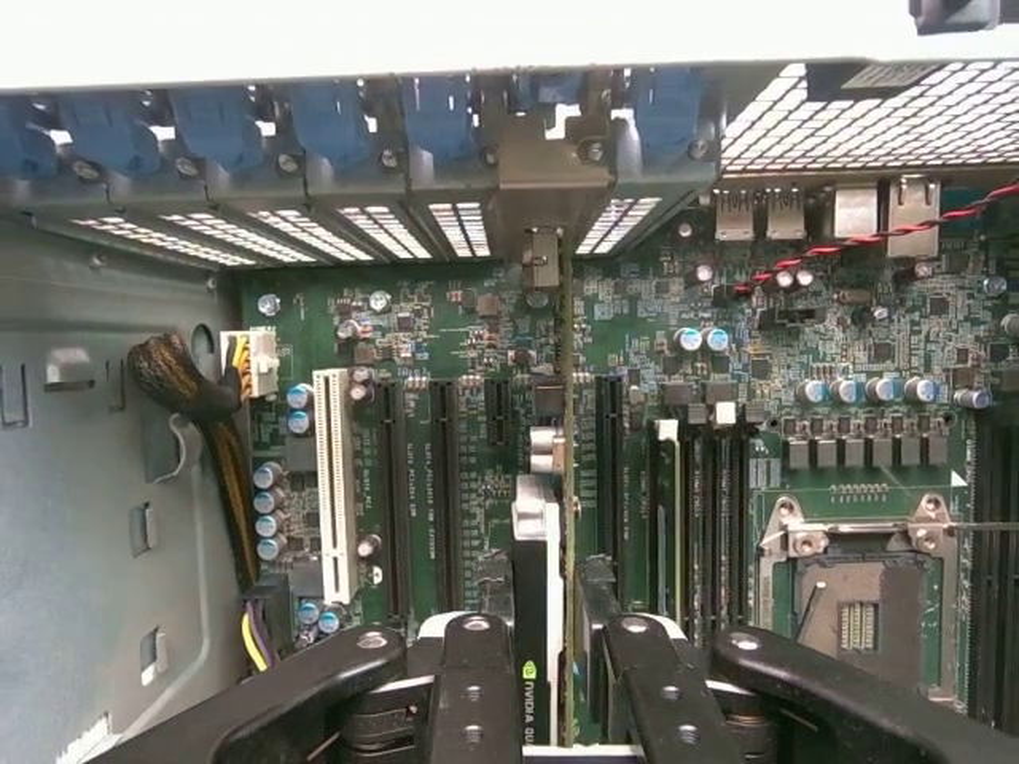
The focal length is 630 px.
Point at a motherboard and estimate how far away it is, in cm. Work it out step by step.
Position in the image: (776, 438)
Opposite edges: (251, 416), (986, 465)
Size in pixels = √((986 − 251)² + (465 − 416)²) = 737 px
Physical size ≈ 28.0 cm
Distance = focal length × physical size / size in pixels = 630 × 28.0 / 737 = 23.9 cm
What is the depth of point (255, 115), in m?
0.118
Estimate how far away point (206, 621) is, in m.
0.216
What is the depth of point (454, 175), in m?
0.125
